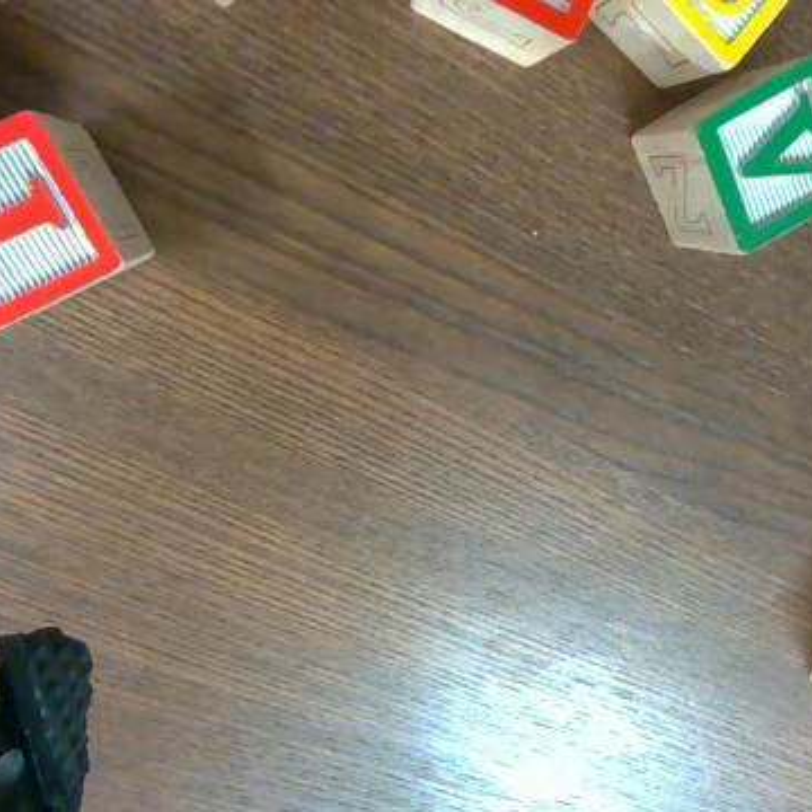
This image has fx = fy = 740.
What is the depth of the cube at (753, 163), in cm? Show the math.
Actual span ≈ 3.3 cm
Edges: (721, 85), (782, 233)
Span in pixels = sqrt((782 - 721)^2 + (233 - 85)^2) = 160 px
Depth = focal length * actual span / span in pixels = 740 * 3.3 / 160 = 15.3 cm
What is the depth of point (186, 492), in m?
0.178
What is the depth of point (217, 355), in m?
0.171
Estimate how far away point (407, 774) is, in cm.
21.3
